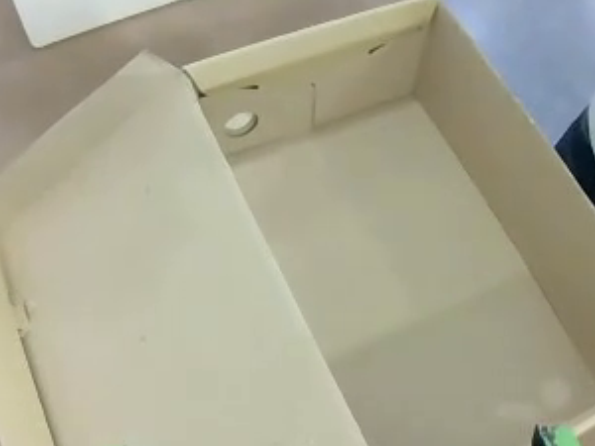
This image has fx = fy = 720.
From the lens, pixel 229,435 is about 404 millimeters away.
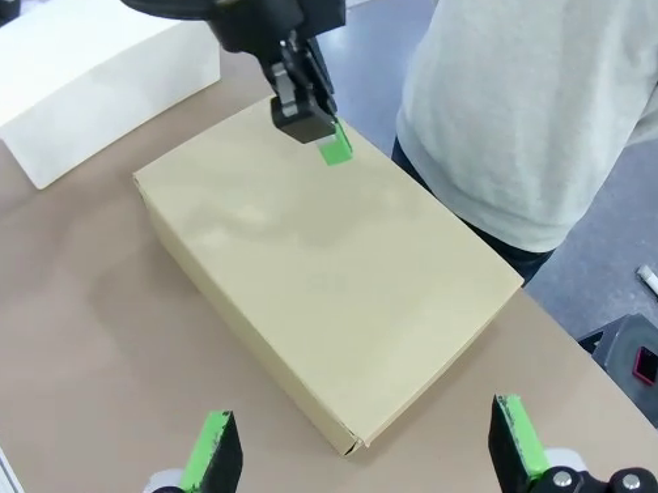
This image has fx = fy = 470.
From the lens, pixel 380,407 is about 351 millimeters away.
